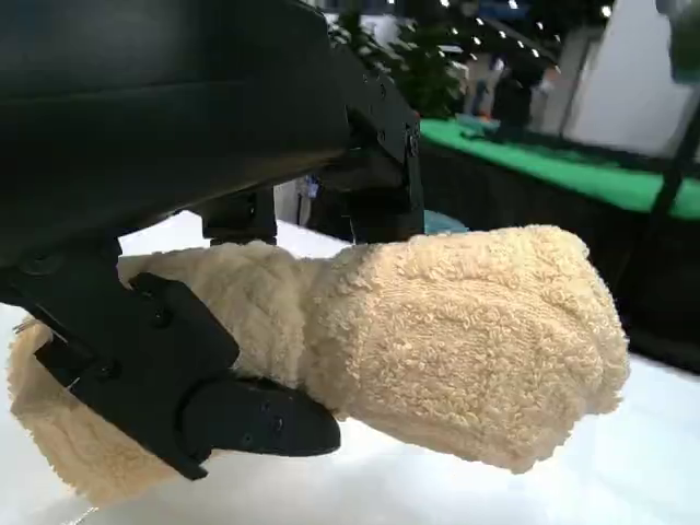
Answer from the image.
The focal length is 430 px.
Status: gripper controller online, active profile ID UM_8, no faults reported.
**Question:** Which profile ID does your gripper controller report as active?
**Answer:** UM_8

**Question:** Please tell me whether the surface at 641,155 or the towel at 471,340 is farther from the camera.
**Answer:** The surface at 641,155.

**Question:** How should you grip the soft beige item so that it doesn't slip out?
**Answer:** Pinch several layers firmly together.

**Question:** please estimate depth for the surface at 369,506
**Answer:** Estimated at 198 mm.

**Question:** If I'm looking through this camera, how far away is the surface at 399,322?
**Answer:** Roughly 101 mm.

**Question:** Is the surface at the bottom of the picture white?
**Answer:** Yes, it is white.

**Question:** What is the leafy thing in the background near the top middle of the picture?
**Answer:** A green plant.

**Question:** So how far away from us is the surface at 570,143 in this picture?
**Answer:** Approximately 1010 mm.

